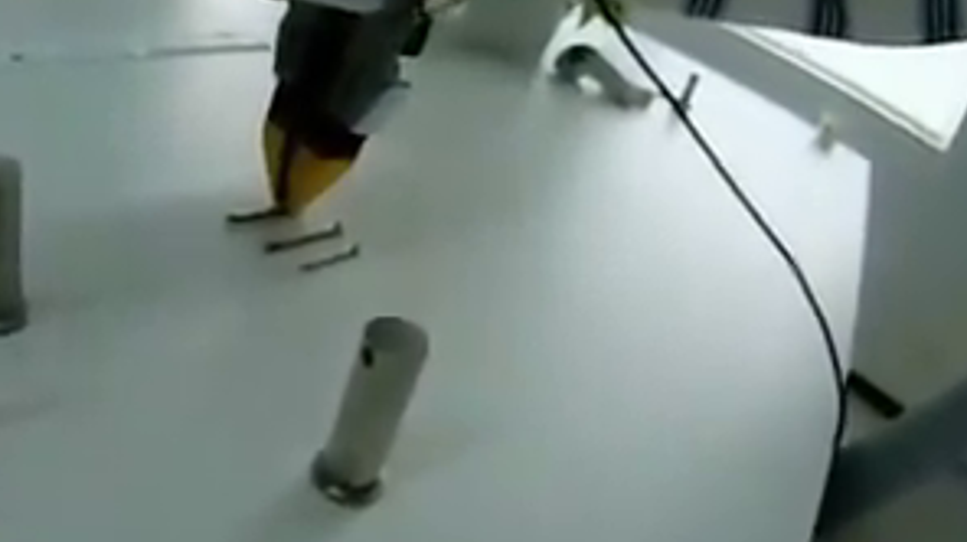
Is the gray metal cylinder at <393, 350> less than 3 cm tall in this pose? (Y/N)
N

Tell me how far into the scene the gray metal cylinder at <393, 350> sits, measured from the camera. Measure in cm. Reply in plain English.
Seen from the camera, the gray metal cylinder at <393, 350> lies at a depth of 19.2 cm.

